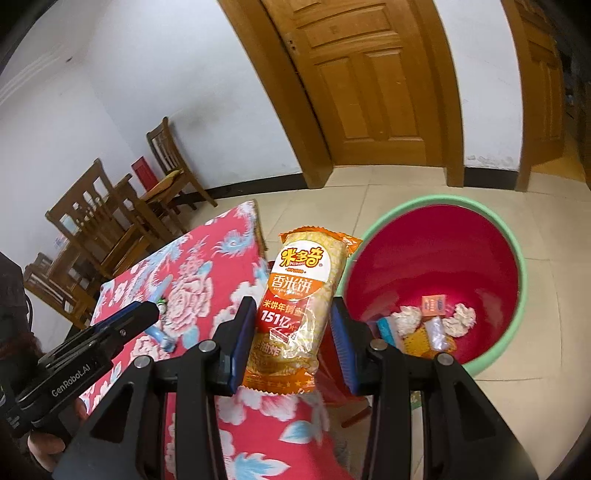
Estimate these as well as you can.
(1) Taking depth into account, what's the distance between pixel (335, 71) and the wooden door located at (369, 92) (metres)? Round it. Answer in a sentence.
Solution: The distance from pixel (335, 71) to the wooden door located at (369, 92) is 0.24 metres.
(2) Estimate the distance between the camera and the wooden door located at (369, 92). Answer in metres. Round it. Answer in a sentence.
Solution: The wooden door located at (369, 92) sits 1.04 metres from the camera.
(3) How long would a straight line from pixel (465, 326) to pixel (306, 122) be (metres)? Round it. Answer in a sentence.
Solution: Pixel (465, 326) and pixel (306, 122) are 1.33 metres apart.
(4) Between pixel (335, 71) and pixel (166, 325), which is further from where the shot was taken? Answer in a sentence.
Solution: Looking at pixel (166, 325) and pixel (335, 71), the one further back is pixel (335, 71).
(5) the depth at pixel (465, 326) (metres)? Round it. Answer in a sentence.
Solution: Measured from the camera, pixel (465, 326) is 0.31 metres away.
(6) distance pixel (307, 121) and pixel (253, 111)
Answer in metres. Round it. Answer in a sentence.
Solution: The segment joining pixel (307, 121) and pixel (253, 111) has a length of 0.33 metres.
